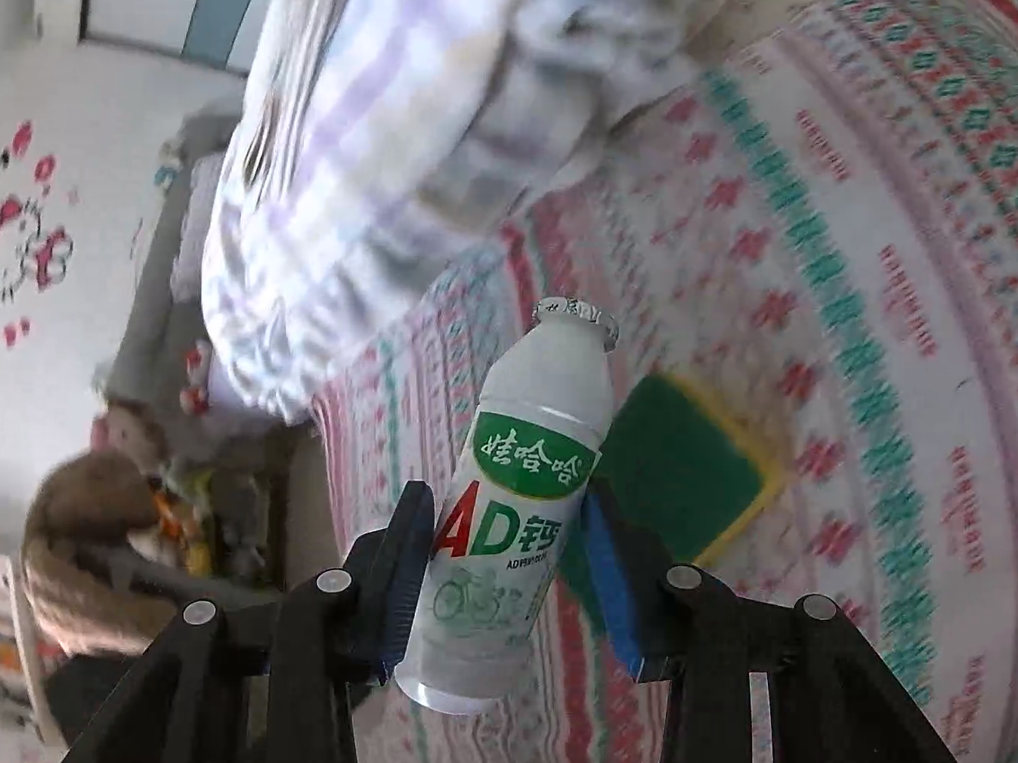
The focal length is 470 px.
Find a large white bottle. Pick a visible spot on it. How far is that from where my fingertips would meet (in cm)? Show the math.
Where the fingertips would meet: at (513, 501), depth ≈ 12.9 cm
Large white bottle: at (545, 409), depth ≈ 11.1 cm
Forward = object depth - fingertip depth = 11.1 - 12.9 = -1.8 cm
Right of the fingertips ≈ 0.7 cm
Down from the fingertips ≈ -2.8 cm
Distance = √(forward² + right² + down²) = √((-1.8)² + 0.7² + (-2.8)²) = 3.4 cm
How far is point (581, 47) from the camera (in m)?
0.133
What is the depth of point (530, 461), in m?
0.108
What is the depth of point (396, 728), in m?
0.288
